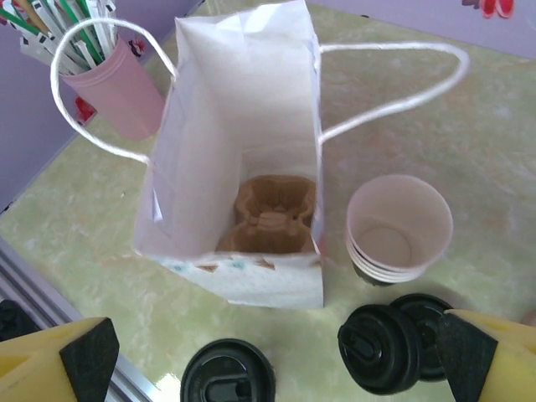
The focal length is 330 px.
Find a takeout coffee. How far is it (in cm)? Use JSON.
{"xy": [229, 373], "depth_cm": 29.0}
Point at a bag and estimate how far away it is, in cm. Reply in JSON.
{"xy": [243, 126], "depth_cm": 40.7}
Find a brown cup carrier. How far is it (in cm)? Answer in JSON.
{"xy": [272, 214], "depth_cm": 39.6}
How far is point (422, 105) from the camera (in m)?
0.513
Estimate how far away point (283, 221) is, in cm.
38.2
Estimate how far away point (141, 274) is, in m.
0.481
